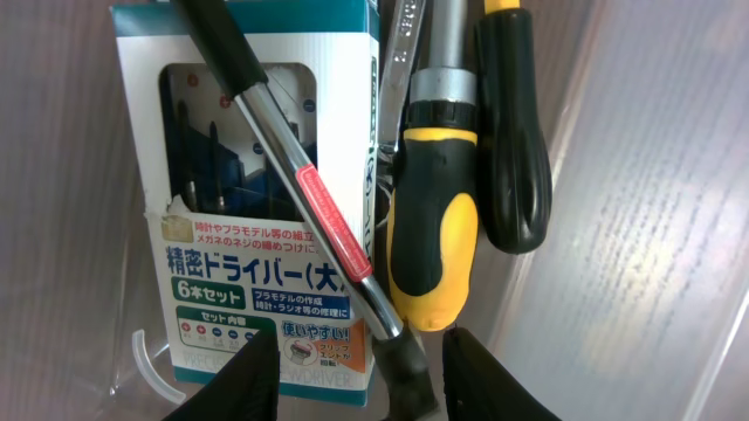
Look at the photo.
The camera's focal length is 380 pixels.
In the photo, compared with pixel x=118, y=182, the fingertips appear lower.
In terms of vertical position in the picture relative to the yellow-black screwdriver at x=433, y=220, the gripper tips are further down.
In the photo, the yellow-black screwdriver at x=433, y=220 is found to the right of the gripper.
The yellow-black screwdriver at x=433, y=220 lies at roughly 10.7 centimeters from the camera.
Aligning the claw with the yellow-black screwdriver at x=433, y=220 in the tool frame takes 1.7 centimeters to the right and 2.3 centimeters up.
